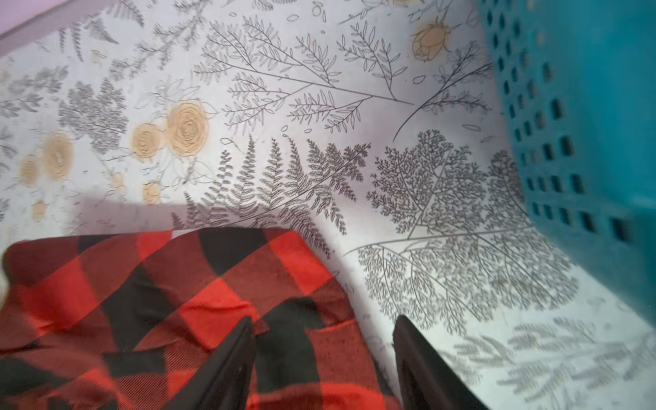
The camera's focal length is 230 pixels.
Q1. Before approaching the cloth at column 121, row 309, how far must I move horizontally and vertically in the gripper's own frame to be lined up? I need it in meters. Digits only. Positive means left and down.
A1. 0.124, 0.033

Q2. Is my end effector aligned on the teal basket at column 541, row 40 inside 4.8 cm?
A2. No

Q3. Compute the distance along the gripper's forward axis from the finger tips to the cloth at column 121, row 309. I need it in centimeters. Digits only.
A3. 3.8

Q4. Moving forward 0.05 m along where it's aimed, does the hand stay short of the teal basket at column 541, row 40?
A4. No

